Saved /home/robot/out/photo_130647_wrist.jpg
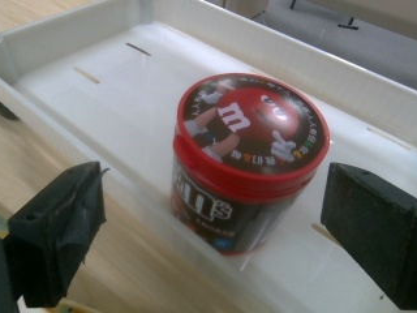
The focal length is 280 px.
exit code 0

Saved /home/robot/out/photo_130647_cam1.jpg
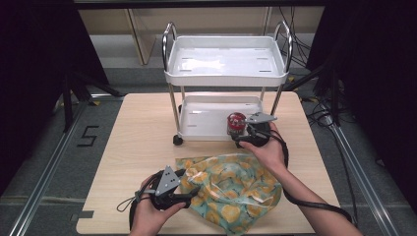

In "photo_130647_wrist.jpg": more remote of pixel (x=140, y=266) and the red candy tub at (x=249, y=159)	pixel (x=140, y=266)
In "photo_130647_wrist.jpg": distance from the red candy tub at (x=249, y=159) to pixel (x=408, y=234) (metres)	0.05
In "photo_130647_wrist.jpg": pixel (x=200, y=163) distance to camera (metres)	0.11
